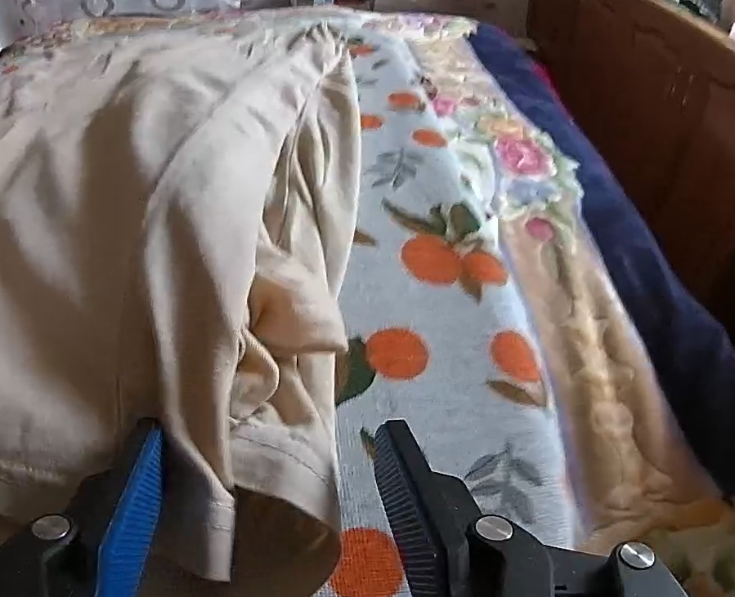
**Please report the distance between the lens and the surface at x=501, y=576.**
Approximately 6.5 centimeters.

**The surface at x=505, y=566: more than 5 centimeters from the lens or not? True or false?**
True.

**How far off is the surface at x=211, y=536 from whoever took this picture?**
Approximately 9.4 centimeters.

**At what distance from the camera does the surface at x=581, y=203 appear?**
Approximately 67.4 centimeters.

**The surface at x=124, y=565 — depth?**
Approximately 6.6 centimeters.

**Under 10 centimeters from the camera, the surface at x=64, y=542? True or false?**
True.

